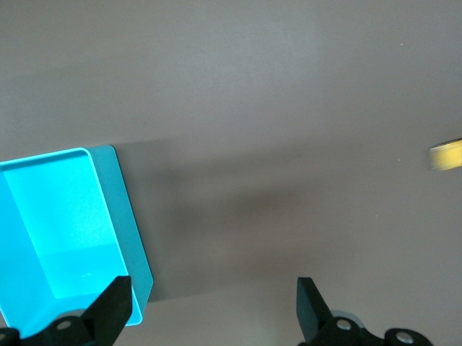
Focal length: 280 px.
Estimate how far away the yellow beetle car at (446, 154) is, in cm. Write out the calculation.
Real size ~ 5.3 cm
Endpoints: (443, 142), (450, 169)
Apparent size = sqrt((450 - 443)**2 + (169 - 142)**2) = 28 px
Depth = focal length * real size / apparent size = 280 * 5.3 / 28 = 53.0 cm
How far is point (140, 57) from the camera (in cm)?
48.0
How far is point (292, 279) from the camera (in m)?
0.579
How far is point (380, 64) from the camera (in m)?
0.476
